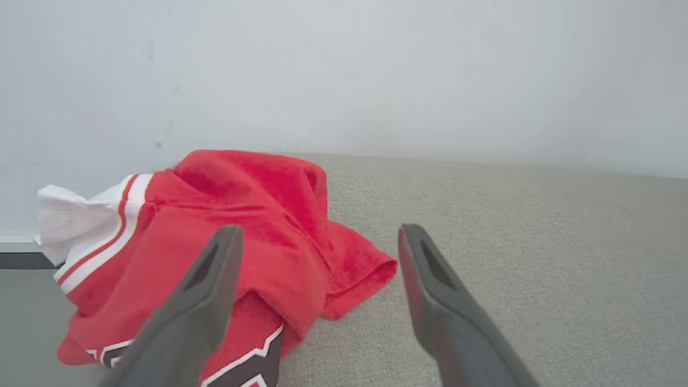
depth of pixel <425, 247>
Report lengths in m. A rough figure will do.
0.10
What's the distance to pixel <612, 266> from the camera position (m)? A rough figure will do.
0.32
Please compute the straight-line distance between pixel <151, 41> and pixel <183, 88>. Report lengths in m. A rough figure will do.
0.06
I'd like the distance from the camera to pixel <183, 88>. Report lengths in m. A rough figure will do.
0.49
the depth at pixel <151, 41> (m)? A rough figure will do.
0.46
